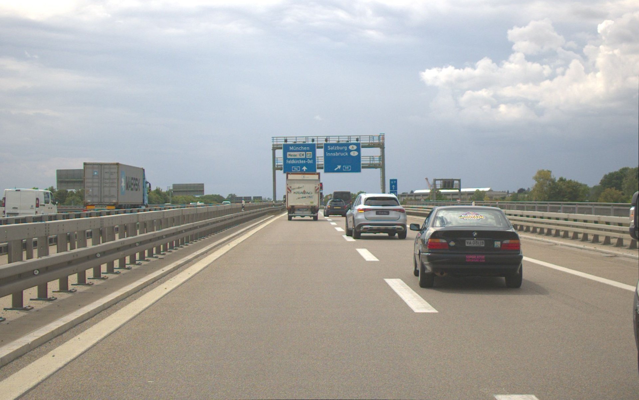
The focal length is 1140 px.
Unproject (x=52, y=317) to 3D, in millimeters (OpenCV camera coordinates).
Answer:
(-3073, 1406, 13246)

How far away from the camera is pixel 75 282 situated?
16.7 m

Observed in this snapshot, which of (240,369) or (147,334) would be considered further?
(147,334)

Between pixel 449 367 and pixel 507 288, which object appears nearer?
pixel 449 367

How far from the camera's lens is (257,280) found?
65.9ft

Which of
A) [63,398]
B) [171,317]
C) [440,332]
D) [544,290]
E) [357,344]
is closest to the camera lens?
[63,398]

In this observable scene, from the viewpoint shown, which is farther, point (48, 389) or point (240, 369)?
point (240, 369)

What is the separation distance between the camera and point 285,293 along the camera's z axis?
17.5m

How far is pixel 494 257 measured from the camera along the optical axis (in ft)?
56.0

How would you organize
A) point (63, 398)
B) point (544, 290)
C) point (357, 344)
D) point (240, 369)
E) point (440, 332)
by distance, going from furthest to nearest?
point (544, 290) > point (440, 332) > point (357, 344) > point (240, 369) > point (63, 398)

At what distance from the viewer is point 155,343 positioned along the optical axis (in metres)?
11.6

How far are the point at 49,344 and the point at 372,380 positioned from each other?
12.2 ft

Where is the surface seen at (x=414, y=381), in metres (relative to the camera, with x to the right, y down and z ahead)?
(0.80, 1.50, 9.32)

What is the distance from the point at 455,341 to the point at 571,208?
32.8 metres

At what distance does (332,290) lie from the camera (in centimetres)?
1821

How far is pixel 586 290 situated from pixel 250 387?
10.5 metres

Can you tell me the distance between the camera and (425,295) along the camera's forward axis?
1718cm

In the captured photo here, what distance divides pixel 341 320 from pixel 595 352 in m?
3.67

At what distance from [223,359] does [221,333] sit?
196 centimetres

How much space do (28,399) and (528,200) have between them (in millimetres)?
45526

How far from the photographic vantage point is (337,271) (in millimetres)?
22767

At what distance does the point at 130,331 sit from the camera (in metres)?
12.7

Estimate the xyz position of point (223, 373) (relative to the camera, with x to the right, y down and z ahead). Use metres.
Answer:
(-0.80, 1.49, 9.67)
